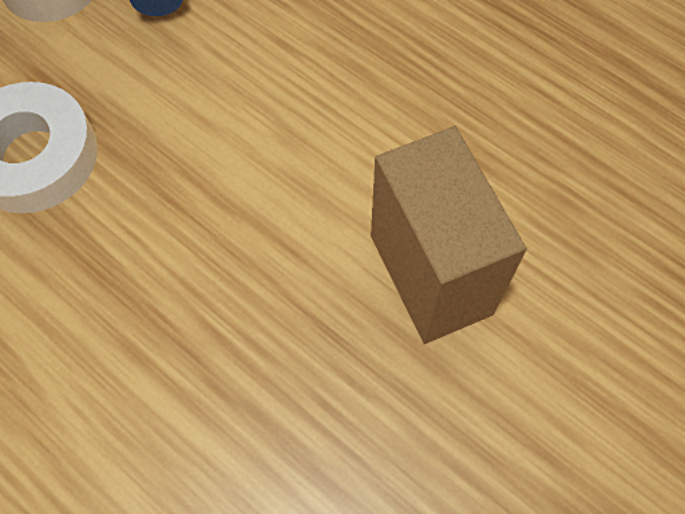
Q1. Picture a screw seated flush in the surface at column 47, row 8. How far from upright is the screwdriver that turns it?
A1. 90 degrees

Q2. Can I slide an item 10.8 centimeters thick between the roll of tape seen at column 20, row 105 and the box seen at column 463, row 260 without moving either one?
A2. yep

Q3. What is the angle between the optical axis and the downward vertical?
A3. 24 degrees

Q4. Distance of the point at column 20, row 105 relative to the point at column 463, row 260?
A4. 25.8 centimeters

